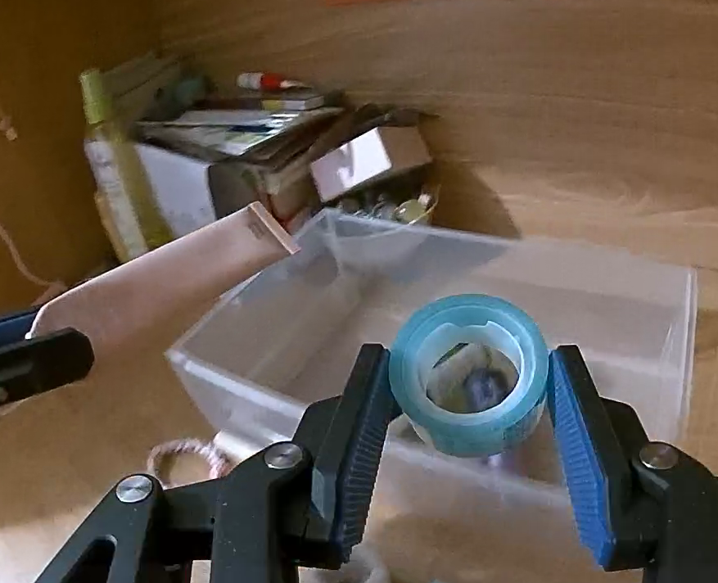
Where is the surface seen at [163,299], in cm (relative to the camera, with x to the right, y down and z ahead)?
(-7.6, 0.4, 18.5)

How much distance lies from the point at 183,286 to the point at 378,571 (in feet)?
0.480

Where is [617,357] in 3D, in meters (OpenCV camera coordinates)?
(0.166, 0.047, 0.298)

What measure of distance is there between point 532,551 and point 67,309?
230mm

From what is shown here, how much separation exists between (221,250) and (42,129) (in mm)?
408

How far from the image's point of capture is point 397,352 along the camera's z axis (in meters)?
0.125

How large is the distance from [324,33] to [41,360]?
37.1 cm

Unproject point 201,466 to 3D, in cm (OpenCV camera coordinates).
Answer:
(-10.5, 11.3, 30.5)

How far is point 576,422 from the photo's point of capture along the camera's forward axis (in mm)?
88

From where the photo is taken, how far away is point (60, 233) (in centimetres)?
49.8

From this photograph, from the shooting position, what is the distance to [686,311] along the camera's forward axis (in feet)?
0.723

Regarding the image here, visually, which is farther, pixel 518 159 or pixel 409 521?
pixel 518 159

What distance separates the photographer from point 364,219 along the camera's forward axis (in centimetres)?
35.5

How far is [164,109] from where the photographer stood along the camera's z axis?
0.489 m

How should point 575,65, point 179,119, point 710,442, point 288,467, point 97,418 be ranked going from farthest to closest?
point 179,119 → point 97,418 → point 575,65 → point 710,442 → point 288,467

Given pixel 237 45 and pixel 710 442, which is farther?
pixel 237 45

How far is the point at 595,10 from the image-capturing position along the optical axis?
27.9 cm

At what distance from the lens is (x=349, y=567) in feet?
0.691

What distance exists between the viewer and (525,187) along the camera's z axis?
0.395 meters

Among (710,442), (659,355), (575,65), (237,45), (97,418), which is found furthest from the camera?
(237,45)

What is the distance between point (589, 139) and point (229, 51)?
372 millimetres

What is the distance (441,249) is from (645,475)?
26.8 centimetres

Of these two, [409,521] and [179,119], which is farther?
[179,119]
